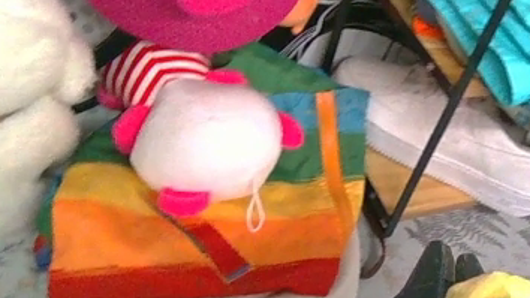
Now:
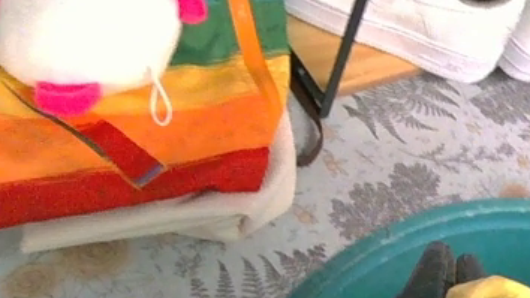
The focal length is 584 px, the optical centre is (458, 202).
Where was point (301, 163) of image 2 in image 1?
[364, 276]
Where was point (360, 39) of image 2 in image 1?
[427, 172]
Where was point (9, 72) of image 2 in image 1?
[142, 178]
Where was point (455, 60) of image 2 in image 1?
[508, 196]
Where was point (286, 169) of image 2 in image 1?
[351, 279]
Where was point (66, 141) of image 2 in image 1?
[176, 238]
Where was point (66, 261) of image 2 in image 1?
out of view
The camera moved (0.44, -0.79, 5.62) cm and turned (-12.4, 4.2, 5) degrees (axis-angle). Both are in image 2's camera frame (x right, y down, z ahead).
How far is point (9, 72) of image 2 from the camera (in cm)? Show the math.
Same point in image 1: (142, 178)
Lens distortion: too large to triangulate
Estimated depth ≈ 39.8 cm
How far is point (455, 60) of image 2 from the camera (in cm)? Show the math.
Same point in image 1: (508, 196)
Lens distortion: small
With the camera's turn undone = (508, 196) rotated by (12.4, -4.2, -5) degrees = (459, 65)
Parallax in y = 65 − 60 = 5 px, too small to triangulate
Estimated depth ≈ 59.8 cm
